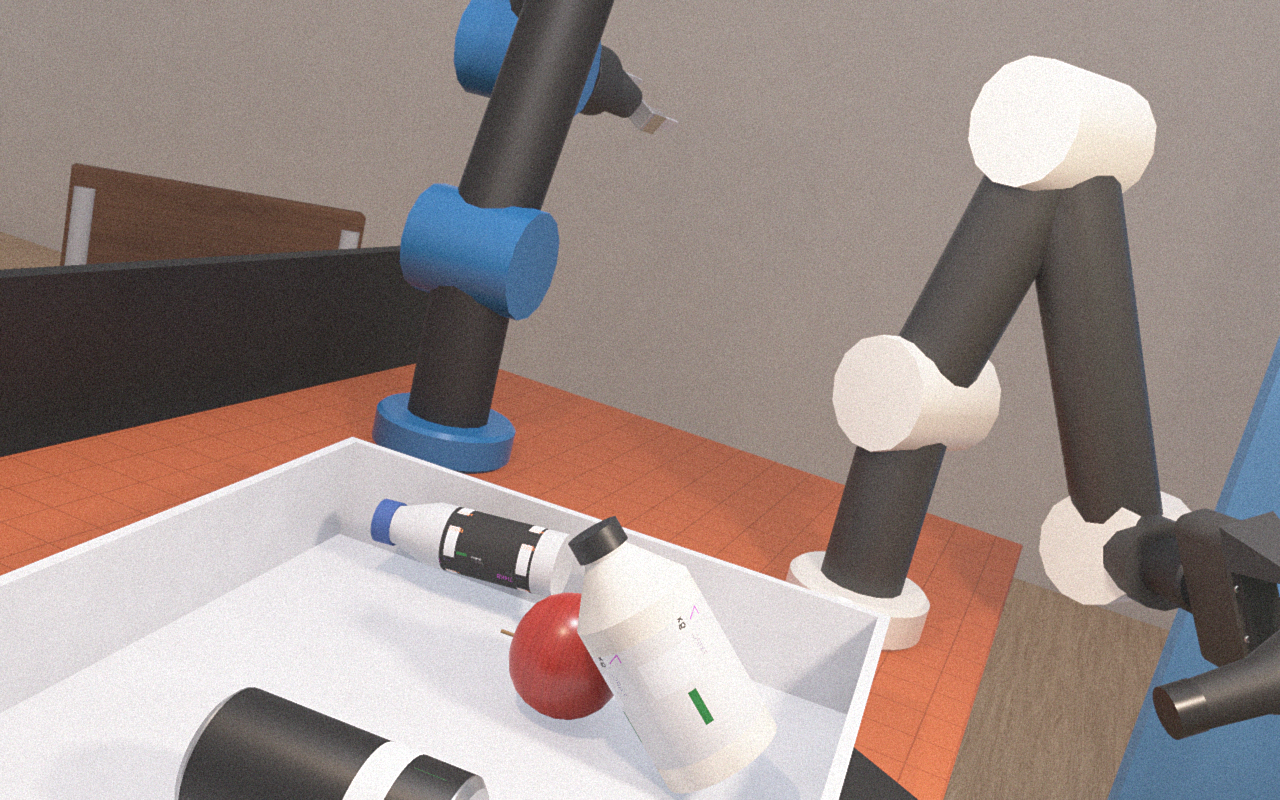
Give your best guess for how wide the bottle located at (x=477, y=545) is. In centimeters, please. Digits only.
4.2
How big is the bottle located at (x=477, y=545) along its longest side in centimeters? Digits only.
13.9
